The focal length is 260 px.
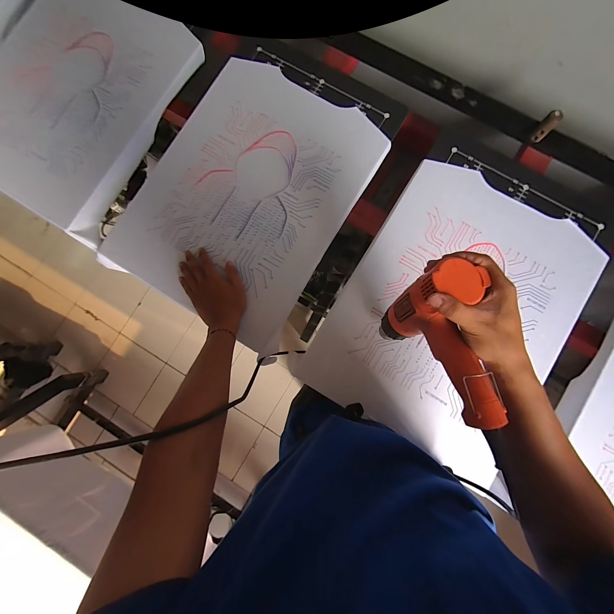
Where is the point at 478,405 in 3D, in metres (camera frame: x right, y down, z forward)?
(0.180, 0.104, 0.277)

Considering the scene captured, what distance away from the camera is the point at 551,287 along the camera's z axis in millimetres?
508

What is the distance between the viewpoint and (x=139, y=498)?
249 millimetres

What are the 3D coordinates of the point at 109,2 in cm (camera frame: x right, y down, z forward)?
(-41.9, -64.8, 56.1)

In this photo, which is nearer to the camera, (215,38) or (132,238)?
(132,238)

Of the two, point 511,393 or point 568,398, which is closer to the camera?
point 511,393

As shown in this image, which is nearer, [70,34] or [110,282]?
[70,34]

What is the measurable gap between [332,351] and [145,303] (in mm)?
1410

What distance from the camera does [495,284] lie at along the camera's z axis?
290 mm

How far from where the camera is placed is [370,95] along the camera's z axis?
0.565 metres

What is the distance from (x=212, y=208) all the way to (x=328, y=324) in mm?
336

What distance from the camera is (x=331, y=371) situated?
0.498 m

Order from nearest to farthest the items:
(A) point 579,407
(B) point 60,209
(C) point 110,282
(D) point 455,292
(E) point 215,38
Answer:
(D) point 455,292 → (A) point 579,407 → (B) point 60,209 → (E) point 215,38 → (C) point 110,282

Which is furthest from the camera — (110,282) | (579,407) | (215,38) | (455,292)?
(110,282)

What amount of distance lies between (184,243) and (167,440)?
1.243 feet

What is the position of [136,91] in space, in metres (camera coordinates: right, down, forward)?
(-0.377, -0.476, 0.583)

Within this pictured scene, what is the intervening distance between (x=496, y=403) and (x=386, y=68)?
68.7 cm

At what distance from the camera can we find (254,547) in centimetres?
23.4

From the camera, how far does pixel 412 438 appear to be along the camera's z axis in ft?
1.580

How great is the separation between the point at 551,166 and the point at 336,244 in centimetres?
48.3

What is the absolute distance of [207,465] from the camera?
0.287 meters

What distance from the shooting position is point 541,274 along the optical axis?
513 millimetres
